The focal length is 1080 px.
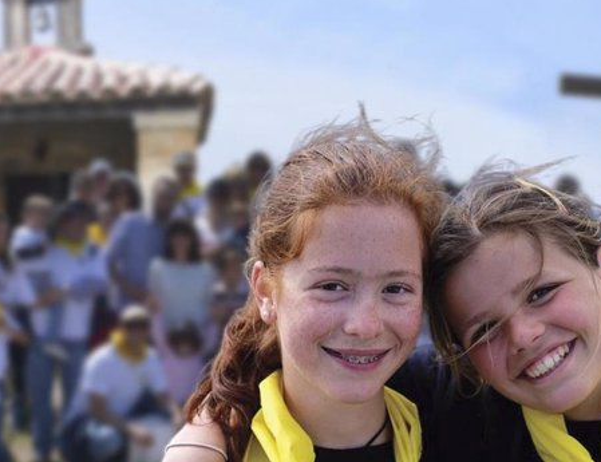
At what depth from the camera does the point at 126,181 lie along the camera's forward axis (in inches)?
266

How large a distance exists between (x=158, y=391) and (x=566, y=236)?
14.4 ft

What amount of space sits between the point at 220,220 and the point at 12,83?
650 centimetres

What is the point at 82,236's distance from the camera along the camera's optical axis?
661 centimetres

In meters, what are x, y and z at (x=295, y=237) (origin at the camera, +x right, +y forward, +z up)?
(-0.01, 1.81, -0.01)

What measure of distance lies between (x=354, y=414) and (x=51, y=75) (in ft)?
37.3

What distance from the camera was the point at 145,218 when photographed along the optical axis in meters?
6.42

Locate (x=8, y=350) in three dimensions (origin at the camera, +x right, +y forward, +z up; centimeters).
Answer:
(-181, 679, -74)

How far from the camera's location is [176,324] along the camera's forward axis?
6272 mm

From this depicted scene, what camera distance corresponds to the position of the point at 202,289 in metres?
6.24

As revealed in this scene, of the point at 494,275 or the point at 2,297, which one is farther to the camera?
the point at 2,297

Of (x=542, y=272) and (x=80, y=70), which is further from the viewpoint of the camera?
(x=80, y=70)

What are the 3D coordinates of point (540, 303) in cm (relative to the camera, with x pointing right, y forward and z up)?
(41, 185, -12)

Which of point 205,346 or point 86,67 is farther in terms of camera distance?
point 86,67

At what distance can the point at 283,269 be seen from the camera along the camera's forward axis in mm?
1834

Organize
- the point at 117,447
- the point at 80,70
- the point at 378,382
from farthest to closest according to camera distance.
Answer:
the point at 80,70 → the point at 117,447 → the point at 378,382

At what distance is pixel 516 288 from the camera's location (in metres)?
1.85

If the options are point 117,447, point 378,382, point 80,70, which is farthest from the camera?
point 80,70

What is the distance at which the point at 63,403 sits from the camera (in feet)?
21.3

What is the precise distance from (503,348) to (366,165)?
15.6 inches

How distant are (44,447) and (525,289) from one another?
5.03m

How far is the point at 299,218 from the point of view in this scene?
71.0 inches

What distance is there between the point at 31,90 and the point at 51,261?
5447 millimetres
